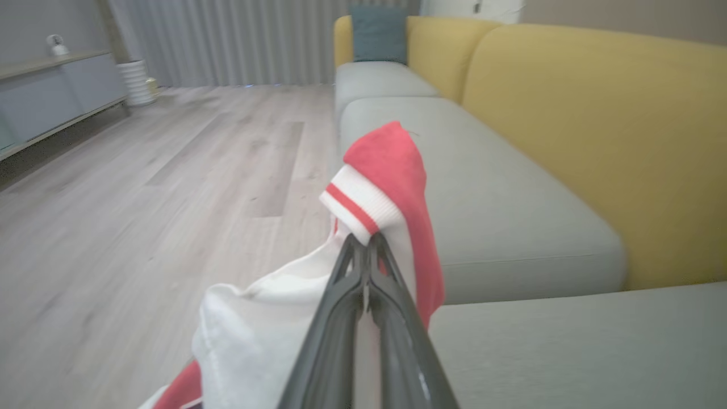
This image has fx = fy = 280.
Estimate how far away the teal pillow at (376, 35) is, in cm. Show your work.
Actual size ≈ 43.2 cm
Edge pixels: (352, 35), (405, 35)
Apparent size = 405 − 352 = 53 px
Depth = focal length × actual size ÷ apparent size = 280 × 43.2 ÷ 53 = 228.2 cm
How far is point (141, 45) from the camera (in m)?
2.847
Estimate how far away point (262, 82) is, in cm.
320.2
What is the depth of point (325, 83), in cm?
324.4
